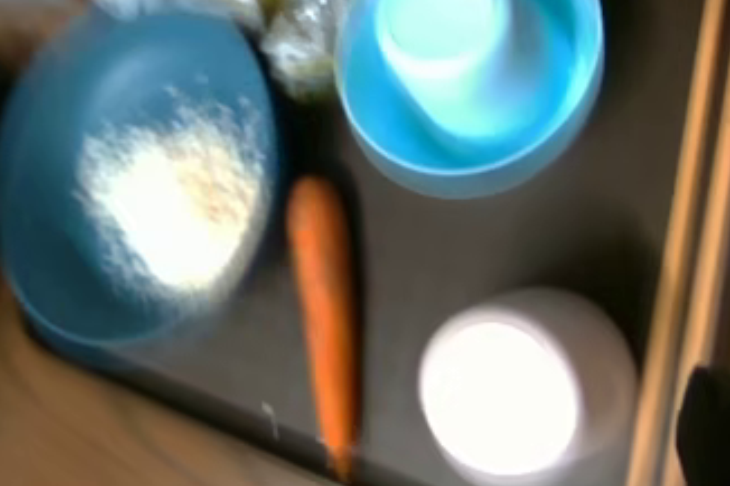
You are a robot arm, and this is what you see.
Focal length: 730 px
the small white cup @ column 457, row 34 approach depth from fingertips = 0.203 meters
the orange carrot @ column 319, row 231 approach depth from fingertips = 0.244 meters
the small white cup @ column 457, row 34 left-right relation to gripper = right
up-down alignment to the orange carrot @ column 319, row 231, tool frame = down by 0.109 meters
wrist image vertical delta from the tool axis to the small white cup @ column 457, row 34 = up by 0.001 meters
